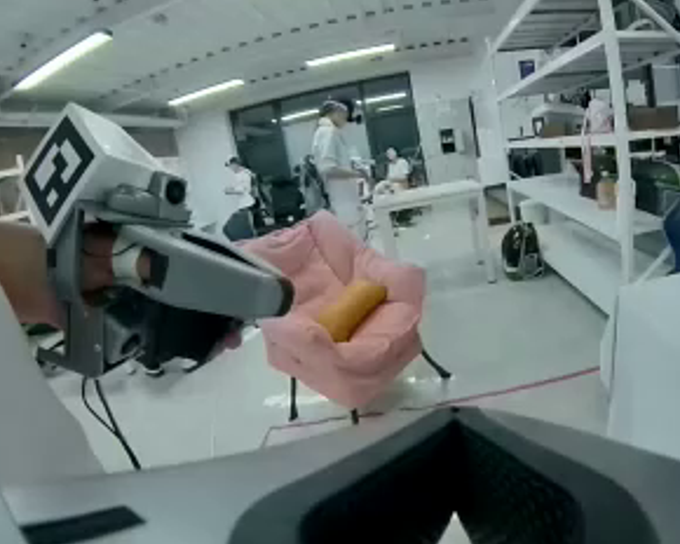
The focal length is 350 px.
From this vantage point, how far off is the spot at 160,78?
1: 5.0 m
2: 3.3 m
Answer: 1
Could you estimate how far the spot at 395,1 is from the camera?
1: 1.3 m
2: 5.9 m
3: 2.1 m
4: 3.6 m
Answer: 4
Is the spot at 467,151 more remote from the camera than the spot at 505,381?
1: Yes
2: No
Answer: 1
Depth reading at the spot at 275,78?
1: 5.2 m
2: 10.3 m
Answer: 1
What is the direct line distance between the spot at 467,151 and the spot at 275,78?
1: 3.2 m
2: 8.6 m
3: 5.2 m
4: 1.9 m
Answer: 1
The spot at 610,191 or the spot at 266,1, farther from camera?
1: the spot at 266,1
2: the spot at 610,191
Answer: 1
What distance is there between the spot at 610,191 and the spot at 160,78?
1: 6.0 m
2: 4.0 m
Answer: 1
